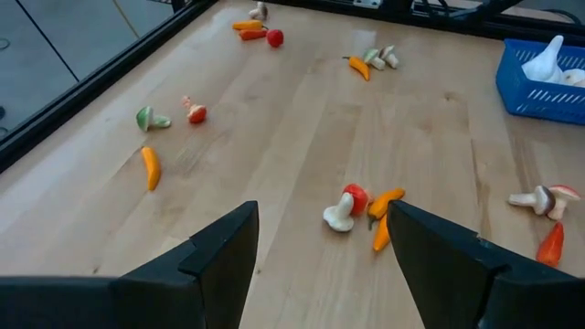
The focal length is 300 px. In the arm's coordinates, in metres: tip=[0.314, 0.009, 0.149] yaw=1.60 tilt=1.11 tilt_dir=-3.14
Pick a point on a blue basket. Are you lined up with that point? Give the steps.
Blue basket: pixel (537, 100)
Where the gripper would land if it went straight down: below the image
Offset right in the image ~ 0.302 m
Offset up in the image ~ 0.258 m
Image right, in the arm's axes = (cos(yaw), sin(yaw)) = (cos(1.60), sin(1.60)) = (-0.029, 1.000)
Image up, in the arm's axes = (-sin(yaw), cos(yaw)) = (-1.000, -0.029)
Move = offset right * image right + offset up * image up = 0.302 * (-0.029, 1.000) + 0.258 * (-1.000, -0.029) = (-0.267, 0.295) m
Target = tip + move = (0.314, 0.009) + (-0.267, 0.295) = (0.047, 0.304) m
Length of the move = sqrt((-0.267)**2 + 0.295**2) = 0.398 m
Lined up (within 0.02 m)? 0.398 >= 0.02, so no
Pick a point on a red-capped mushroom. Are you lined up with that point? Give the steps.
Red-capped mushroom: pixel (565, 195)
Where the gripper would land if it went straight down: below the image
Offset right in the image ~ 0.260 m
Offset up in the image ~ 0.116 m
Image right, in the arm's axes = (cos(yaw), sin(yaw)) = (cos(1.60), sin(1.60)) = (-0.029, 1.000)
Image up, in the arm's axes = (-sin(yaw), cos(yaw)) = (-1.000, -0.029)
Move = offset right * image right + offset up * image up = 0.260 * (-0.029, 1.000) + 0.116 * (-1.000, -0.029) = (-0.124, 0.257) m
Target = tip + move = (0.314, 0.009) + (-0.124, 0.257) = (0.190, 0.266) m
Length of the move = sqrt((-0.124)**2 + 0.257**2) = 0.285 m
Lined up (within 0.02 m)? 0.285 >= 0.02, so no
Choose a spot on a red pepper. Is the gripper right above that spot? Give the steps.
Red pepper: pixel (549, 254)
Where the gripper would land if it went straight down: below the image
Offset right in the image ~ 0.222 m
Offset up in the image ~ 0.062 m
Image right, in the arm's axes = (cos(yaw), sin(yaw)) = (cos(1.60), sin(1.60)) = (-0.029, 1.000)
Image up, in the arm's axes = (-sin(yaw), cos(yaw)) = (-1.000, -0.029)
Move = offset right * image right + offset up * image up = 0.222 * (-0.029, 1.000) + 0.062 * (-1.000, -0.029) = (-0.068, 0.220) m
Target = tip + move = (0.314, 0.009) + (-0.068, 0.220) = (0.246, 0.229) m
Length of the move = sqrt((-0.068)**2 + 0.220**2) = 0.230 m
Lined up (within 0.02 m)? 0.230 >= 0.02, so no
